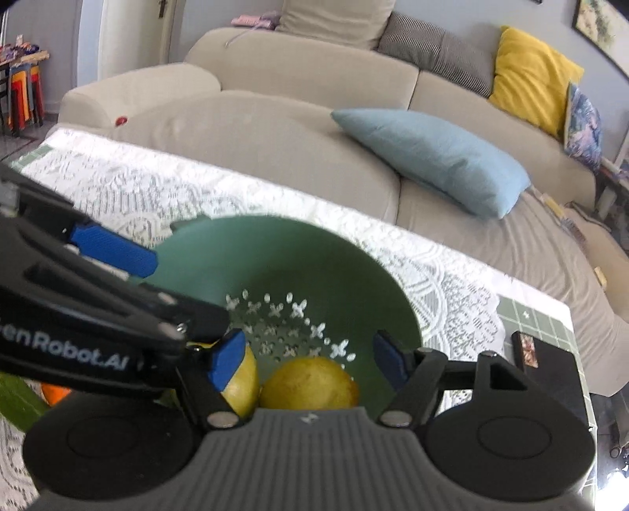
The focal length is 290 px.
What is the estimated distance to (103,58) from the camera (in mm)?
1452

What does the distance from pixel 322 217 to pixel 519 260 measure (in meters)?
0.413

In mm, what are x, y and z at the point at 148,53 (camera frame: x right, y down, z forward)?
(-1524, -1993, 1916)

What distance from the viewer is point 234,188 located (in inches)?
16.58

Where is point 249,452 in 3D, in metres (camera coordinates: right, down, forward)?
(-0.011, 0.034, 0.044)

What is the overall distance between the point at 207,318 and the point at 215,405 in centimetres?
6.0

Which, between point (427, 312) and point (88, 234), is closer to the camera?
point (88, 234)

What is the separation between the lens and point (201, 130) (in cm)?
57.2

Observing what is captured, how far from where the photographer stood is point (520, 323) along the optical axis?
33.9cm

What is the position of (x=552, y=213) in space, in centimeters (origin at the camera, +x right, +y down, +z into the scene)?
(79.5, -17.0, 71.5)

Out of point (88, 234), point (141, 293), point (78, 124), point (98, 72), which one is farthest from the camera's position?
point (98, 72)

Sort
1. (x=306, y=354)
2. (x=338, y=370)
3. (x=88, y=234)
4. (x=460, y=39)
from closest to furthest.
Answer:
(x=88, y=234) < (x=338, y=370) < (x=306, y=354) < (x=460, y=39)

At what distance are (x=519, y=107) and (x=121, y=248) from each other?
1.301m

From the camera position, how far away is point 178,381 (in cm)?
7.4

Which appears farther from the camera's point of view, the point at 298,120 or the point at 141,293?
the point at 298,120

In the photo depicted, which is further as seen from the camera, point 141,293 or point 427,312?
point 427,312

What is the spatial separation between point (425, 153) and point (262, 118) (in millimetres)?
398

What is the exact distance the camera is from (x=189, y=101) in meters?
0.737

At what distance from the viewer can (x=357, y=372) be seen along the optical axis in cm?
22.8

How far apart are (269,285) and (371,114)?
1.727 ft

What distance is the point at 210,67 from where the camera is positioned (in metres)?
0.995

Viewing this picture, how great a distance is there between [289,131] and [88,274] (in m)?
0.638

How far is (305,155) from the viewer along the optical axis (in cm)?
55.6
